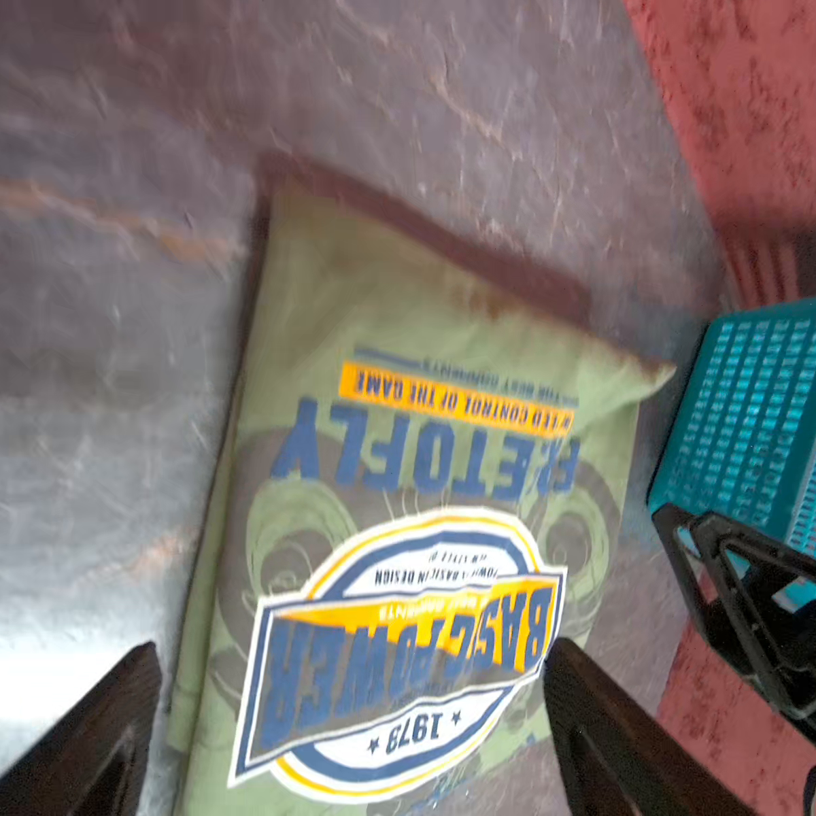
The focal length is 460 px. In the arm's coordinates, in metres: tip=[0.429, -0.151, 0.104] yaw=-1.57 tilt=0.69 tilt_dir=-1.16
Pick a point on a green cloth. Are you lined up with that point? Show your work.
Green cloth: pixel (422, 468)
Going straight down, the gripper lands at: (189, 507)
Error right in the picture ~ 0.086 m
Error up in the picture ~ 0.005 m
Picture right, in the arm's axes = (cos(yaw), sin(yaw)) = (cos(-1.57), sin(-1.57)) = (0.001, -1.000)
Picture up, in the arm's axes = (-sin(yaw), cos(yaw)) = (1.000, 0.001)
Move = error right * picture right + error up * picture up = 0.086 * (0.001, -1.000) + 0.005 * (1.000, 0.001) = (0.005, -0.086) m
Goal = tip + move = (0.429, -0.151) + (0.005, -0.086) = (0.434, -0.237) m
Distance to move = sqrt(0.005**2 + (-0.086)**2) = 0.086 m
Lined up (within 0.02 m)? 0.086 >= 0.02, so no
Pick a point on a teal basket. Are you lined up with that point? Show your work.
Teal basket: pixel (772, 432)
Going straight down, the gripper lands at: (189, 507)
Error right in the picture ~ 0.442 m
Error up in the picture ~ -0.028 m (as if seen from straight overhead; perspective puts the point's pixel above the landing spot)
Picture right, in the arm's axes = (cos(yaw), sin(yaw)) = (cos(-1.57), sin(-1.57)) = (0.001, -1.000)
Picture up, in the arm's axes = (-sin(yaw), cos(yaw)) = (1.000, 0.001)
Move = error right * picture right + error up * picture up = 0.442 * (0.001, -1.000) + (-0.028) * (1.000, 0.001) = (-0.028, -0.442) m
Goal = tip + move = (0.429, -0.151) + (-0.028, -0.442) = (0.401, -0.593) m
Distance to move = sqrt((-0.028)**2 + (-0.442)**2) = 0.443 m
Lined up (within 0.02 m)? 0.443 >= 0.02, so no
